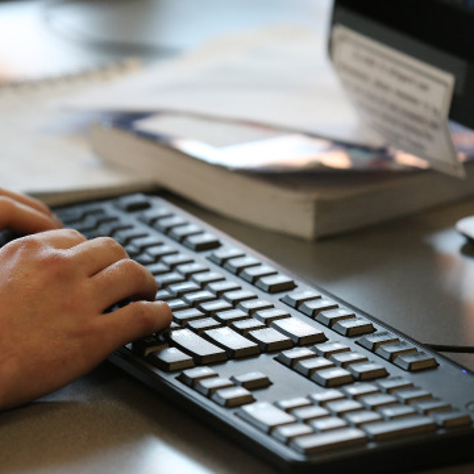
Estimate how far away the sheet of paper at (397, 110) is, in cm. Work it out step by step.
Edge pixels: (335, 24), (464, 177)
Physical size ≈ 12.5 cm
Apparent size = √((464 - 335)² + (177 - 24)²) = 200 px
Focal length ≈ 2320 px
Distance from the camera = focal length × physical size / apparent size = 2320 × 12.5 / 200 = 145.0 cm
